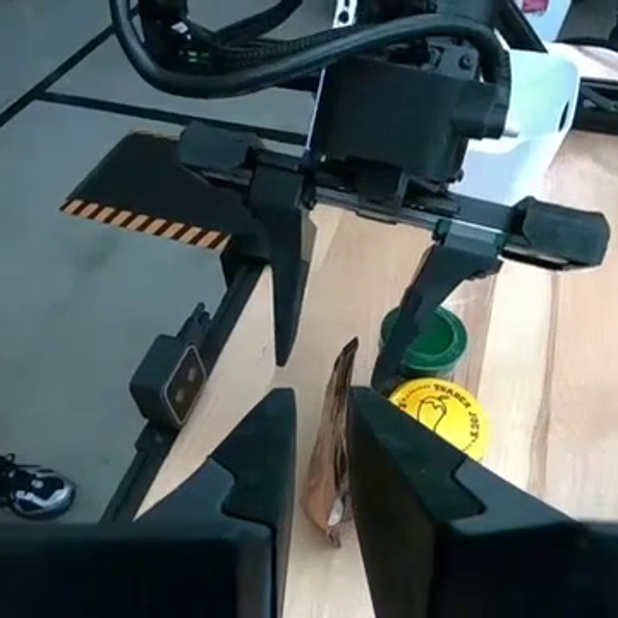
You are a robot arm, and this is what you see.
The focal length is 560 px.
Measured sideways from the fingers, the position of the green lid near (436,351) is 7.7 centimetres right.
In the gripper's forward direction, the gap from the tips to the green lid near (436,351) measures 16.3 centimetres.
